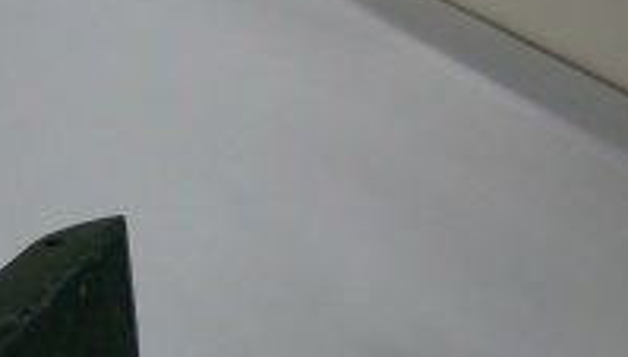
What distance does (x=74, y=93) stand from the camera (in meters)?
0.209

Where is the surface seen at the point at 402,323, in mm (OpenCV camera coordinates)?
(21, 34, 159)

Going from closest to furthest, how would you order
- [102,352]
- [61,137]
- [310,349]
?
[102,352] < [310,349] < [61,137]

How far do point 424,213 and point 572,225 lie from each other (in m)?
0.039

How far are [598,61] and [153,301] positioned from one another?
0.462 ft

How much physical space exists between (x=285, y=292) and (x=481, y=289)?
0.047 meters

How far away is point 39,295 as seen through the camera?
0.243 feet

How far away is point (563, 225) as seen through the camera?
0.574 feet

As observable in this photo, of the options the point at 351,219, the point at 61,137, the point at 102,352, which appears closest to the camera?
the point at 102,352

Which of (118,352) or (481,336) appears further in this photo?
(481,336)

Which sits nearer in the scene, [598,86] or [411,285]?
[411,285]

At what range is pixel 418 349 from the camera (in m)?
0.155

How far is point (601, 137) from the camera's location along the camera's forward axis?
0.193 meters

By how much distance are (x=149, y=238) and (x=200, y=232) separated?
13mm

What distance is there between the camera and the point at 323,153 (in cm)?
19.2

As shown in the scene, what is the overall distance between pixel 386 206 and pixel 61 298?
0.115 m

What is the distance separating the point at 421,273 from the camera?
168 millimetres

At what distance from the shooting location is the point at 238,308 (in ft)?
0.536

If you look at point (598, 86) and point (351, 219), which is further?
point (598, 86)

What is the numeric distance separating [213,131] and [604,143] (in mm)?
112

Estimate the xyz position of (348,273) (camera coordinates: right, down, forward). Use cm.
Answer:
(0.9, 2.3, 16.8)

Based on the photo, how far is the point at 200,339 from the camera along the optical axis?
0.158m

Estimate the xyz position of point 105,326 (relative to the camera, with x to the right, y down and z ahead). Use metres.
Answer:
(-0.026, 0.018, 0.086)
